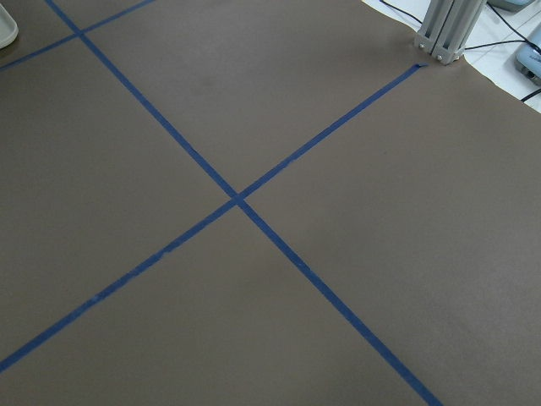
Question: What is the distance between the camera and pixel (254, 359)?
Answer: ~14.8 inches

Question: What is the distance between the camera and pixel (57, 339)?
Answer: ~15.0 inches

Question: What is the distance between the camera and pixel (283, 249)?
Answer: ~17.0 inches

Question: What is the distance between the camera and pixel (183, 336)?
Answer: ~15.2 inches

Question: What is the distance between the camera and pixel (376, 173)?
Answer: ~19.0 inches

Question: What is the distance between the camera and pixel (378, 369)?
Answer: ~14.6 inches

